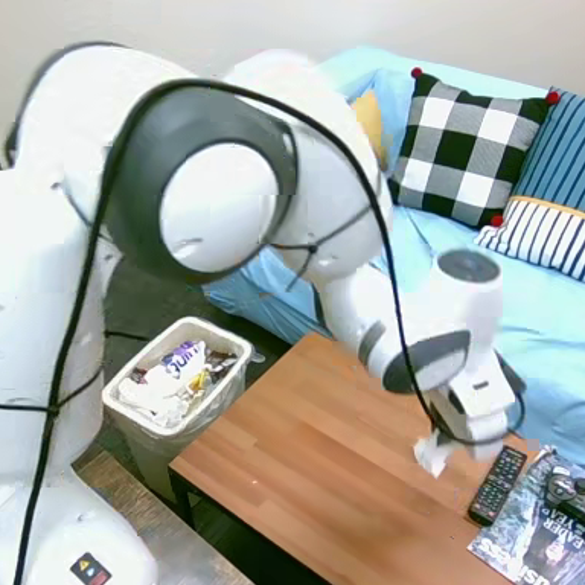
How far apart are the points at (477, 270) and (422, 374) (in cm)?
12.2
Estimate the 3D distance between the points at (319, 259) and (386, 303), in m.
0.22
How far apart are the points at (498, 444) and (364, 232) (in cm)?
42.1
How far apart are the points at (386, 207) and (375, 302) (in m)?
0.21
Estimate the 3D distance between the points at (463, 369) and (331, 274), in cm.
31.0
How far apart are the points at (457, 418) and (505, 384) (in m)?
0.09
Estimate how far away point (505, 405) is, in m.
0.72
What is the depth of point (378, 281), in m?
0.69
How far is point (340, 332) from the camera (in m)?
0.70
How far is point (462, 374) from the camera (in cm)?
72.1
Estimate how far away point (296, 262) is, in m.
0.48
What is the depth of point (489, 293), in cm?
64.3
